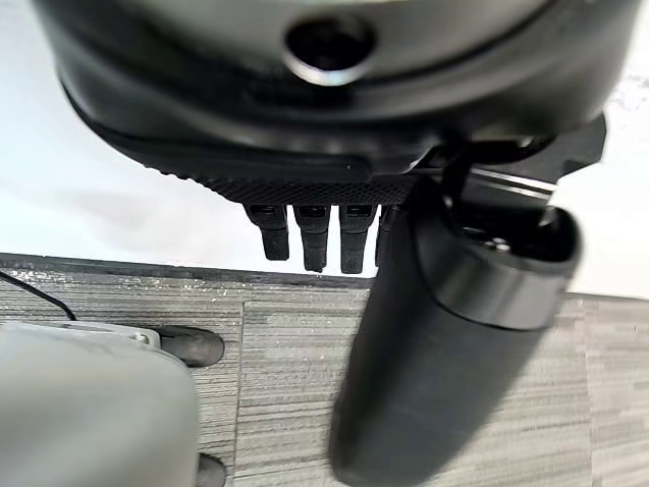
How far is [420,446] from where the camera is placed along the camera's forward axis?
0.07 m

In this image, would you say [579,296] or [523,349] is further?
[579,296]

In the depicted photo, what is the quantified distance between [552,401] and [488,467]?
0.791 ft

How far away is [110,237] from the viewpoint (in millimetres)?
437

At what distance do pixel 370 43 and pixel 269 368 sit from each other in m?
0.58

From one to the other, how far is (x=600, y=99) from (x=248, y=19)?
0.06 meters

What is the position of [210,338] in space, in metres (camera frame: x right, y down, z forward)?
(-0.194, 0.163, 0.530)

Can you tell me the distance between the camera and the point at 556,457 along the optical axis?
68.6cm

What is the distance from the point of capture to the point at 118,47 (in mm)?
47

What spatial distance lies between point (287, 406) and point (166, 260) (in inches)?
12.82

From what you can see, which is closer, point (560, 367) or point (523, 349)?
point (523, 349)

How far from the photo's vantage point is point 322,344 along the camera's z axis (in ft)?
1.92

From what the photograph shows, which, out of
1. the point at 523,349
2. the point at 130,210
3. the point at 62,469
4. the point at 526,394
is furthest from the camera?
the point at 526,394

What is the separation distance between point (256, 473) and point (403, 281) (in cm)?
60.8

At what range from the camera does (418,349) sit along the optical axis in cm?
6.0

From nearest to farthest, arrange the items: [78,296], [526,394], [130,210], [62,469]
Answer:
[62,469] < [130,210] < [78,296] < [526,394]

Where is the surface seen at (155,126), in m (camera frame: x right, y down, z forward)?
(-0.030, -0.021, 0.058)

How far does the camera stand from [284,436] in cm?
53.8

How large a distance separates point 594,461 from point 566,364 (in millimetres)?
253

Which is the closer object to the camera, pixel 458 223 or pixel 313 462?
pixel 458 223

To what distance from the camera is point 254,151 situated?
0.204 feet

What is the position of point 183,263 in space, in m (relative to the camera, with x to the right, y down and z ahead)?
(-0.225, 0.033, 0.507)

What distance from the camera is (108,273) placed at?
510mm
